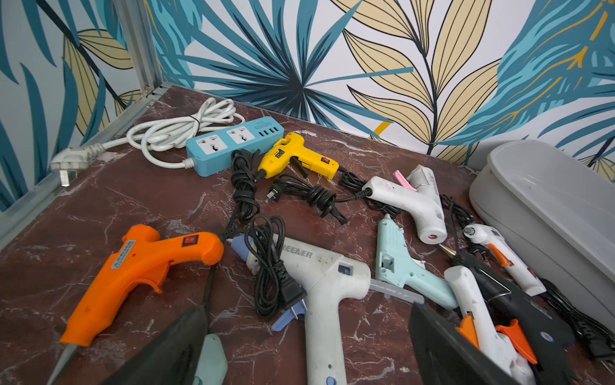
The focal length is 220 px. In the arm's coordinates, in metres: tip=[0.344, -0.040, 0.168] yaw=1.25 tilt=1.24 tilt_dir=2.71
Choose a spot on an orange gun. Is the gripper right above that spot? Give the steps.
Orange gun: at (142, 262)
Spot straight below the gripper: (260, 364)
Offset right in the image ~ -0.126 m
Offset up in the image ~ 0.068 m
Image right, in the arm's axes = (cos(yaw), sin(yaw)) = (cos(1.25), sin(1.25)) = (0.315, 0.949)
Image up, in the arm's axes = (-sin(yaw), cos(yaw)) = (-0.949, 0.315)
Move = offset right * image right + offset up * image up = -0.126 * (0.315, 0.949) + 0.068 * (-0.949, 0.315) = (-0.104, -0.098) m
Target = tip + move = (0.344, -0.040) + (-0.104, -0.098) = (0.240, -0.138) m
Length of the move = sqrt((-0.104)**2 + (-0.098)**2) = 0.143 m
Lined up (within 0.02 m)? 0.143 >= 0.02, so no
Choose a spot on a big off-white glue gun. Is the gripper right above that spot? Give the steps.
Big off-white glue gun: at (334, 277)
Spot straight below the gripper: (260, 364)
Offset right in the image ~ 0.066 m
Offset up in the image ~ 0.070 m
Image right, in the arm's axes = (cos(yaw), sin(yaw)) = (cos(1.25), sin(1.25)) = (0.315, 0.949)
Image up, in the arm's axes = (-sin(yaw), cos(yaw)) = (-0.949, 0.315)
Move = offset right * image right + offset up * image up = 0.066 * (0.315, 0.949) + 0.070 * (-0.949, 0.315) = (-0.046, 0.085) m
Target = tip + move = (0.344, -0.040) + (-0.046, 0.085) = (0.298, 0.045) m
Length of the move = sqrt((-0.046)**2 + 0.085**2) = 0.097 m
Lined up (within 0.02 m)? 0.097 >= 0.02, so no
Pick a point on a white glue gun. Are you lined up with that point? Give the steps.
White glue gun: at (483, 235)
Spot straight below the gripper: (260, 364)
Offset right in the image ~ 0.322 m
Offset up in the image ~ 0.154 m
Image right, in the arm's axes = (cos(yaw), sin(yaw)) = (cos(1.25), sin(1.25)) = (0.315, 0.949)
Image up, in the arm's axes = (-sin(yaw), cos(yaw)) = (-0.949, 0.315)
Move = offset right * image right + offset up * image up = 0.322 * (0.315, 0.949) + 0.154 * (-0.949, 0.315) = (-0.045, 0.354) m
Target = tip + move = (0.344, -0.040) + (-0.045, 0.354) = (0.299, 0.314) m
Length of the move = sqrt((-0.045)**2 + 0.354**2) = 0.357 m
Lined up (within 0.02 m)? 0.357 >= 0.02, so no
